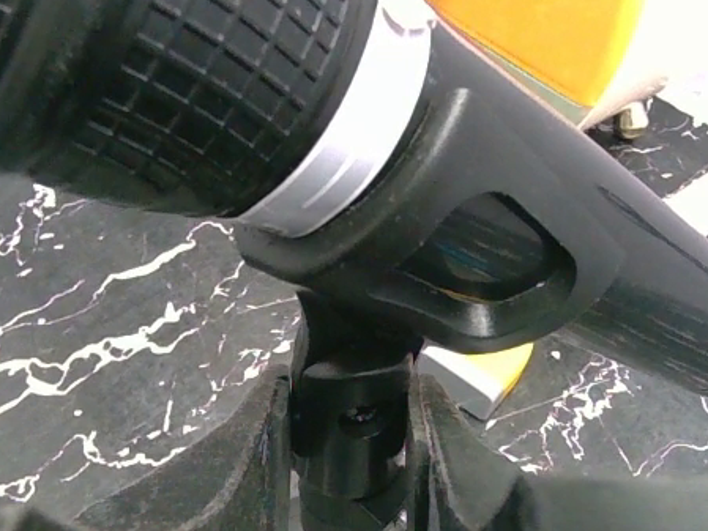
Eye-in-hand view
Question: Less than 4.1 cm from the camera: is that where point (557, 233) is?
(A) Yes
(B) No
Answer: (B) No

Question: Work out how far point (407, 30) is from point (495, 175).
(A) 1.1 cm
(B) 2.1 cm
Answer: (B) 2.1 cm

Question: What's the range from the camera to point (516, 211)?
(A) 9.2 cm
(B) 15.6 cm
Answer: (A) 9.2 cm

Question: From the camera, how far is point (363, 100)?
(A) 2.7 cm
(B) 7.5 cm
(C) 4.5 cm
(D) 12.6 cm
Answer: (B) 7.5 cm

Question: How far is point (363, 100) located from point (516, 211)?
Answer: 2.9 cm

